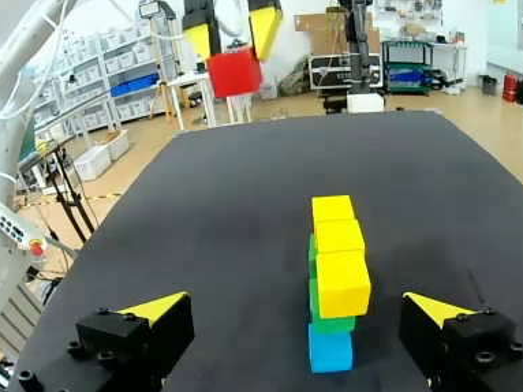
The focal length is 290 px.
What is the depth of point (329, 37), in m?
3.433
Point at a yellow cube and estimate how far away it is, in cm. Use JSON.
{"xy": [342, 271], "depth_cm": 16.6}
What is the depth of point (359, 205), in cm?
36.9
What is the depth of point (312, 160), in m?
0.487
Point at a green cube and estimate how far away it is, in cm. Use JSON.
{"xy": [332, 325], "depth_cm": 18.6}
